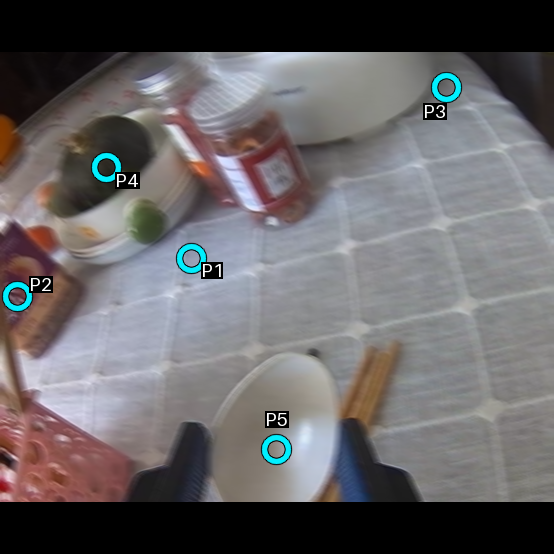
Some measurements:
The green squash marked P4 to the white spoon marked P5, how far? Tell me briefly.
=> About 32.0 centimetres.
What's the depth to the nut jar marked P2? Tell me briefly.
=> 34.2 centimetres, roughly.
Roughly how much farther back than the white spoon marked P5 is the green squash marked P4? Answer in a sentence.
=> That's about 23.8 centimetres.
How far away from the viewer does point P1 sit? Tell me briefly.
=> Maybe 37.6 centimetres.
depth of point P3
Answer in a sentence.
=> It's 39.5 centimetres away.
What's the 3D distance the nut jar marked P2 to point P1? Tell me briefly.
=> ~16.6 centimetres
